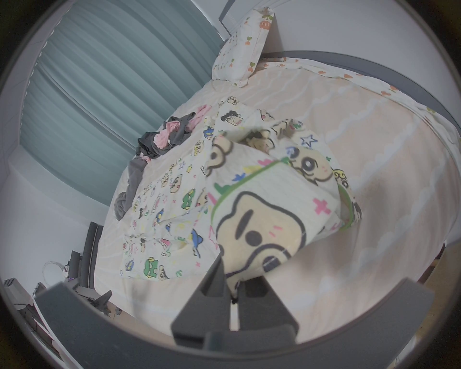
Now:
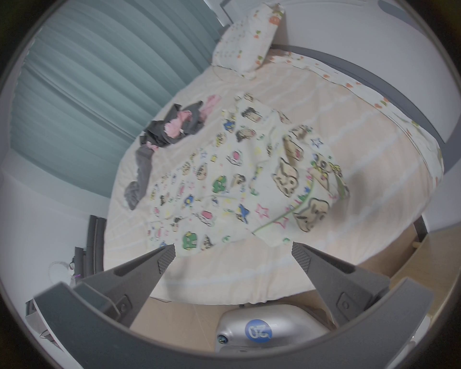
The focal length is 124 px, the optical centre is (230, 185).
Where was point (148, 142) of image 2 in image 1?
[141, 153]
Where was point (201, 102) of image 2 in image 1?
[193, 113]
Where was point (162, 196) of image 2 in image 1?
[141, 208]
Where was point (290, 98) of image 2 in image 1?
[279, 97]
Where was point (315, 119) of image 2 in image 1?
[307, 114]
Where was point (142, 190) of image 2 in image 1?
[128, 201]
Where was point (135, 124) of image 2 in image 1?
[138, 136]
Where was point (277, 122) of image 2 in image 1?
[257, 120]
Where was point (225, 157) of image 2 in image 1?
[199, 168]
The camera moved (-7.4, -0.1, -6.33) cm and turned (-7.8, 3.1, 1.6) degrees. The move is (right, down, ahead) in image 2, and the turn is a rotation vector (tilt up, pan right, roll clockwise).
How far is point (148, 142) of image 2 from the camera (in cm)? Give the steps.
Match in image 1: (141, 153)
Lens distortion: too large to triangulate
Estimated depth ≈ 60.7 cm
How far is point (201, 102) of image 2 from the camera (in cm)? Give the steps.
Match in image 1: (193, 113)
Lens distortion: too large to triangulate
Estimated depth ≈ 54.5 cm
